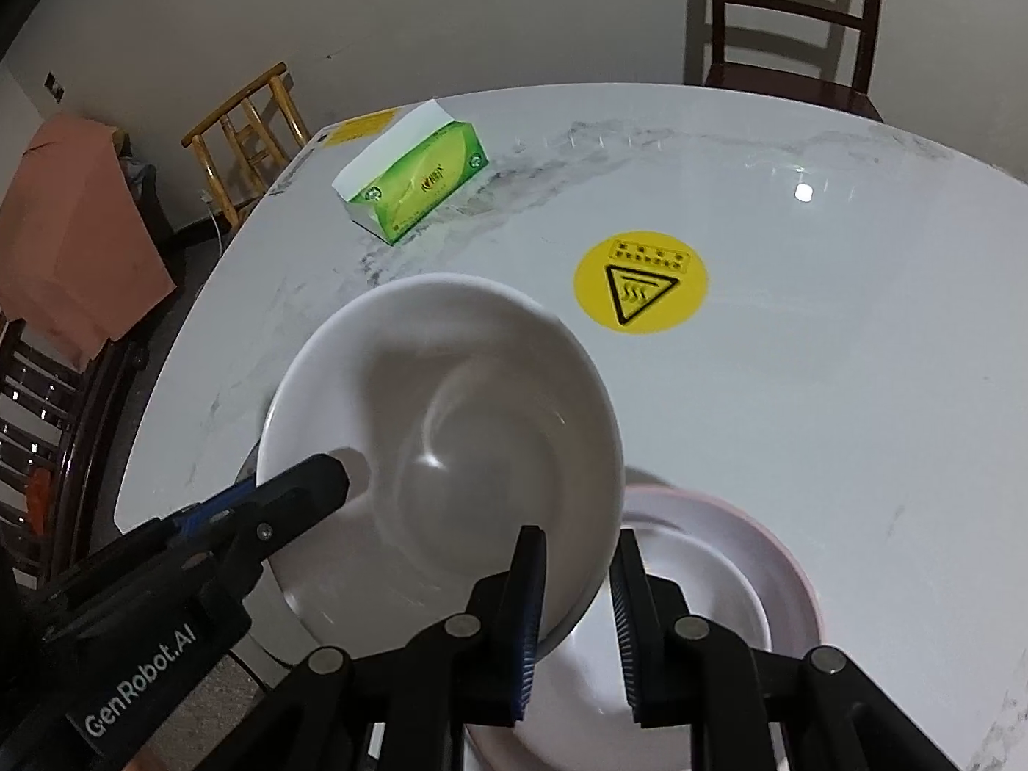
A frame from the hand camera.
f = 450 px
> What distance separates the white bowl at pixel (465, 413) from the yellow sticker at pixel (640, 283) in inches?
8.0
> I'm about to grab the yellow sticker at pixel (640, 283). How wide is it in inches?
3.9
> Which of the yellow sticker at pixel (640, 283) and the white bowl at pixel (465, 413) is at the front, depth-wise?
white bowl
